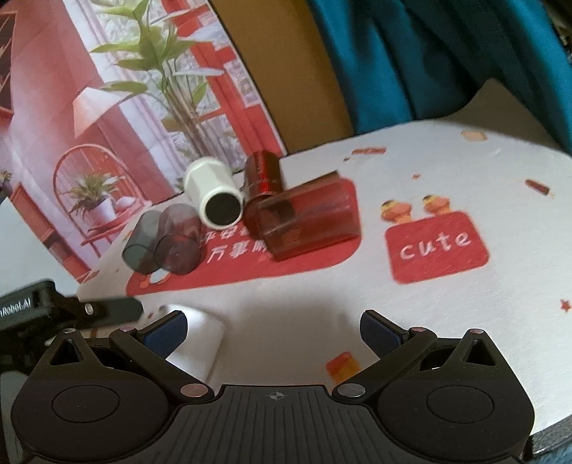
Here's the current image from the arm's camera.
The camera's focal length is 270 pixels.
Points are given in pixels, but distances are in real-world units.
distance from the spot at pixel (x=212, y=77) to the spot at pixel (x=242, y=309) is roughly 63 cm
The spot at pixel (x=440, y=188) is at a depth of 26 cm.
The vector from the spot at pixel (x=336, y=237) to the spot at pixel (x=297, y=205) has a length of 5 cm.
